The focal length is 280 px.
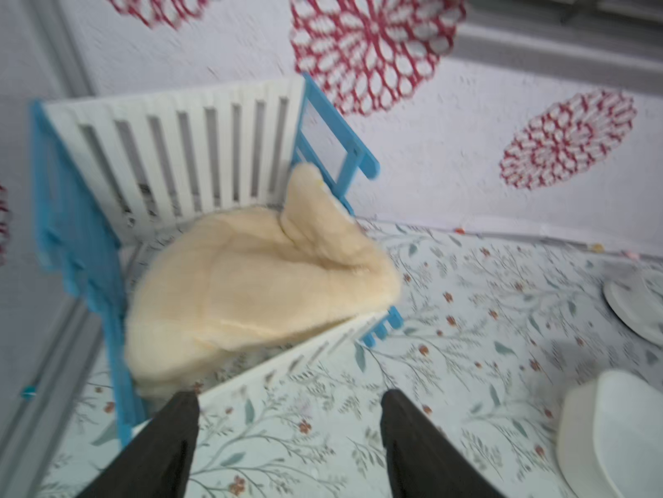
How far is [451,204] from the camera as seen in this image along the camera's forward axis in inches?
22.43

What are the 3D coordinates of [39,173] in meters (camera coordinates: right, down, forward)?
(-0.227, -0.055, 0.189)

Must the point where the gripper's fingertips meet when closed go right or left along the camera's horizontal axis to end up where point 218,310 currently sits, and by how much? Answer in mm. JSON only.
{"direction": "left", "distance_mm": 107}

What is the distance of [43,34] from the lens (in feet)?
0.96

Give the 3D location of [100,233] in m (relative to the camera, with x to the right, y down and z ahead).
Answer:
(-0.279, -0.017, 0.304)

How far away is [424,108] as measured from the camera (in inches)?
16.76

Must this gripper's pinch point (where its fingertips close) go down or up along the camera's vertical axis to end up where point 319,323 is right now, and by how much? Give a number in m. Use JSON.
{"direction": "down", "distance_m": 0.025}

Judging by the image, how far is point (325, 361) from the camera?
1.222 ft

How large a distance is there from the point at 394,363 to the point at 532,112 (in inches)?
15.45

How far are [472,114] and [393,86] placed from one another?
13.0 cm

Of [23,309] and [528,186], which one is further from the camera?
[528,186]

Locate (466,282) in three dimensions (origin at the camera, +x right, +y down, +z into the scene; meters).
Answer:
(0.225, 0.054, 0.512)

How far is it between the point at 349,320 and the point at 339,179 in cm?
15.5

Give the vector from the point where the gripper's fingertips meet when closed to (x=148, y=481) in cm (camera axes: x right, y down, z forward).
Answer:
(-3.1, 0.2, -3.3)

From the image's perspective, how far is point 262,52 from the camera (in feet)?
1.16

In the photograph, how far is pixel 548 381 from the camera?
440 mm

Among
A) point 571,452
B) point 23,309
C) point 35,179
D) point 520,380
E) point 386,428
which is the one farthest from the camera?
point 520,380

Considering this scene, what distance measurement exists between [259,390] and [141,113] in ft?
1.03

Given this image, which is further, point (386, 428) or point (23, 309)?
point (23, 309)

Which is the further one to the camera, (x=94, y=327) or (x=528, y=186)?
(x=528, y=186)

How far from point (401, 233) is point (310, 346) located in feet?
1.06

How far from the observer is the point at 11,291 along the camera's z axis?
0.940 ft

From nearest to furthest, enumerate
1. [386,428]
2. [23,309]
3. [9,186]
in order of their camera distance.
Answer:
1. [386,428]
2. [9,186]
3. [23,309]

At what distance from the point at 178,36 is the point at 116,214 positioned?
23.0 cm

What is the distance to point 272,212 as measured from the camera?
1.484 ft

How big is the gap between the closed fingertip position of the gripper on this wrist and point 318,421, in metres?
0.28

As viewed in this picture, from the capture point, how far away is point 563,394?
0.43m
